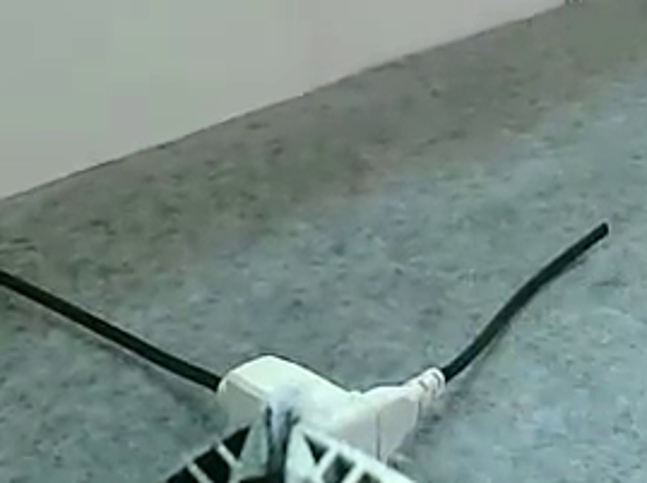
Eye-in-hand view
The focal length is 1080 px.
Operator: Please report the distance between the lens and the spot at (458,472). Use centimeters. Number only.
Robot: 31.1
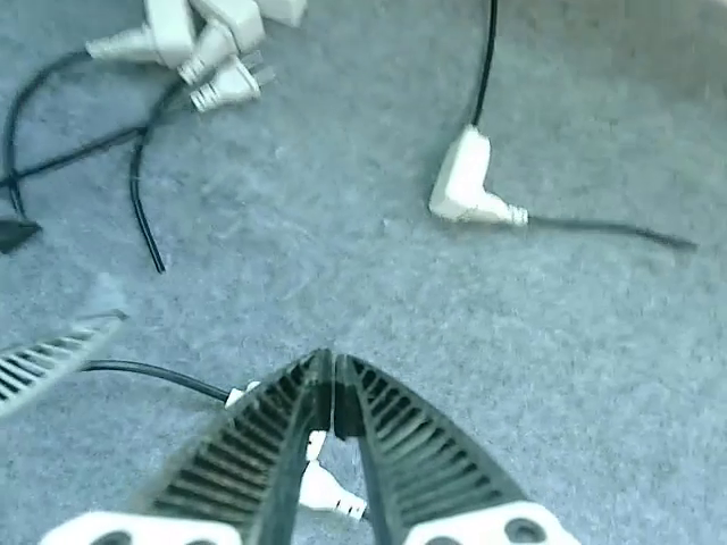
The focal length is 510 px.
Operator: Please report the distance between the lens and the spot at (651,120). Use centimeters. Number only.
Robot: 35.5
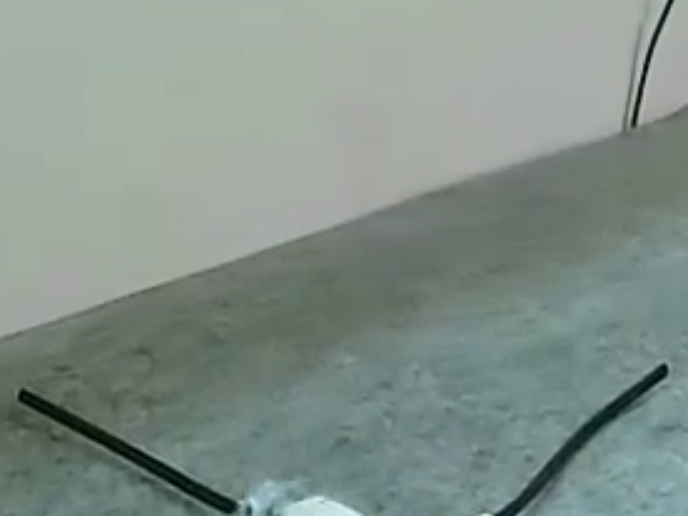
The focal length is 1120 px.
Operator: Please report the distance between the lens and the spot at (654,392). Use centimeters. Number only.
Robot: 42.5
